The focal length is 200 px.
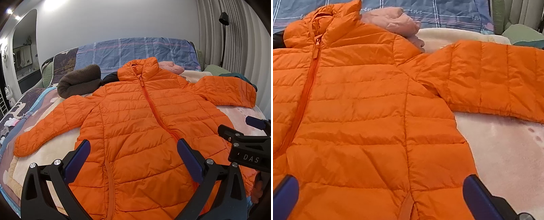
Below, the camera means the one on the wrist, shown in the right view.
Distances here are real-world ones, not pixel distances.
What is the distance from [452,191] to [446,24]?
1040 mm

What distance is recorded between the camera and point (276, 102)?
0.270 meters

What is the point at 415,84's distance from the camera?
324mm

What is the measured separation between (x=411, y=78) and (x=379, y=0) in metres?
0.876

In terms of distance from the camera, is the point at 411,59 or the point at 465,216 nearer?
the point at 465,216

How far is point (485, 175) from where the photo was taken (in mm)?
219

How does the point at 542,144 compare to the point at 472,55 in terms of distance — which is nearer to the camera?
the point at 542,144

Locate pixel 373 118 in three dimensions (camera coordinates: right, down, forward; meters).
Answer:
(-0.044, 0.011, 0.253)

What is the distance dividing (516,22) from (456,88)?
4.361ft

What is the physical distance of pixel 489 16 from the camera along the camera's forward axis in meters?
1.064

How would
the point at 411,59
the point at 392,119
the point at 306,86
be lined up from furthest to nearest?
the point at 411,59 > the point at 306,86 > the point at 392,119

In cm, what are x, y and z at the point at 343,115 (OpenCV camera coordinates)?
(-8.6, 0.7, 25.6)

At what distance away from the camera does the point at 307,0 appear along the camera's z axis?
0.929 meters

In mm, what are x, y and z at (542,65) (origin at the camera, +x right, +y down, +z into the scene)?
(253, -82, 307)

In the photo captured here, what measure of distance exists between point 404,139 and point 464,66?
191 millimetres

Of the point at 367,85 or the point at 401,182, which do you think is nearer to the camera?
the point at 401,182

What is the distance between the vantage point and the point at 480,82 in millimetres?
319

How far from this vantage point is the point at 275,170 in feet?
0.502

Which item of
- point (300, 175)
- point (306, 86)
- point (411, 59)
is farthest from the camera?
point (411, 59)

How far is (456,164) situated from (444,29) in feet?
2.181

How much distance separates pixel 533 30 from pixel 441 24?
55.4cm

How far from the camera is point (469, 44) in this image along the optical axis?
36.1 cm

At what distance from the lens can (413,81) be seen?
0.328 metres
